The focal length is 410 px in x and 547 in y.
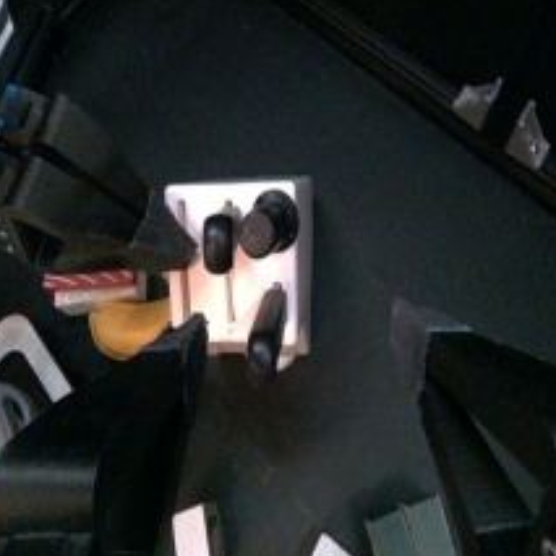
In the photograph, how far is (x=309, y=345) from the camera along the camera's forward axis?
0.309 meters

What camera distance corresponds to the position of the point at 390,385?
298 millimetres

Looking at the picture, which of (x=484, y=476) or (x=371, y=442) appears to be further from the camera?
(x=371, y=442)

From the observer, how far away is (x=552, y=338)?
0.291m

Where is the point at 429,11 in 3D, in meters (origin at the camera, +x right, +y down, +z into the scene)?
(0.118, -0.156, 0.316)

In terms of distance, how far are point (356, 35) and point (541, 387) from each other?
340 mm

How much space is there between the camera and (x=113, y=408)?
0.087m

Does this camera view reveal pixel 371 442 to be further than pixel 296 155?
No

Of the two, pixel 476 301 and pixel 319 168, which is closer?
pixel 476 301

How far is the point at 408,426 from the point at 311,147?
19.2cm

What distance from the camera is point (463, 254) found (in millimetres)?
318

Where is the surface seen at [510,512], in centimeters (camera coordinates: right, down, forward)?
(5.9, 4.5, 10.2)

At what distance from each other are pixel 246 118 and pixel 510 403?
33.5cm

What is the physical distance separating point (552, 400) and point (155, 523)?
0.306 ft

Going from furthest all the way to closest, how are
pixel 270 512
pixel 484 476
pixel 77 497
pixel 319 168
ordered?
pixel 319 168
pixel 270 512
pixel 484 476
pixel 77 497

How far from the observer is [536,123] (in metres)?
0.302

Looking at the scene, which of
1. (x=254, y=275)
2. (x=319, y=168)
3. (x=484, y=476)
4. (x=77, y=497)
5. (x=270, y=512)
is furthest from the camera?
(x=319, y=168)

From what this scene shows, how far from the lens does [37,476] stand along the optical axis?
0.233 feet

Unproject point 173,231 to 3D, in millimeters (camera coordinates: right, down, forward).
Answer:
(-52, -17, 204)

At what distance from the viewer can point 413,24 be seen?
33.4 centimetres

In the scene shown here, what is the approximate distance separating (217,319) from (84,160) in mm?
86

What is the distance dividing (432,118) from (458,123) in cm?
2.3

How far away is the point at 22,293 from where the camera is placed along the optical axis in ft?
1.177
